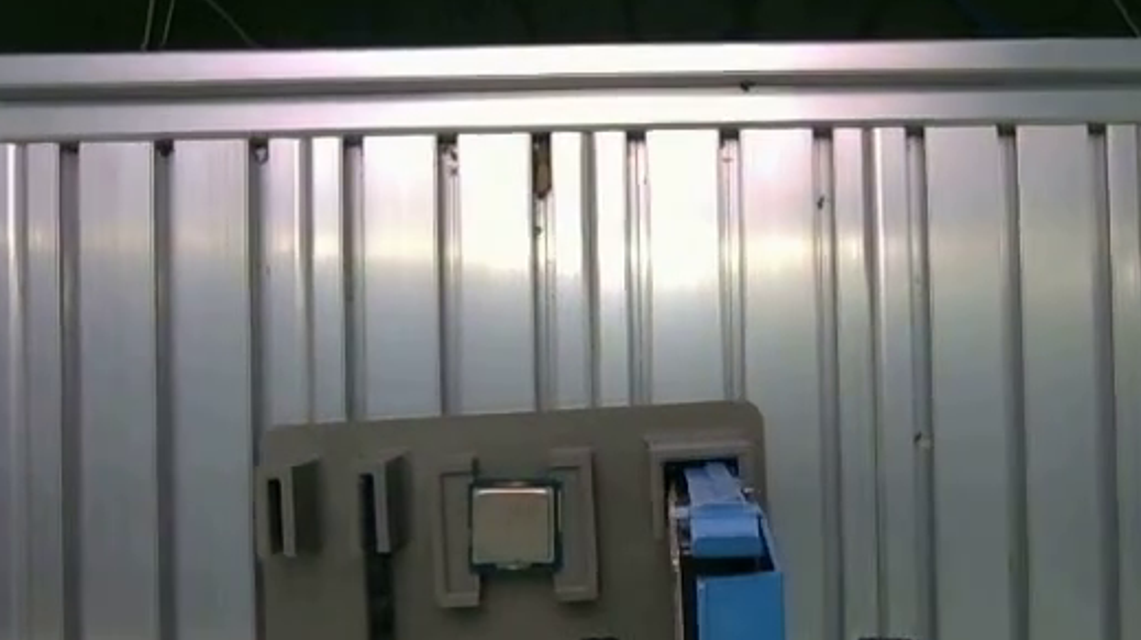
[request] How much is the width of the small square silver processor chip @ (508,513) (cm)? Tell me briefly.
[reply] roughly 3.3cm
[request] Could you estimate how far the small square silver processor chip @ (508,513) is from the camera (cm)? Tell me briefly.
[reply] Roughly 34.4cm.
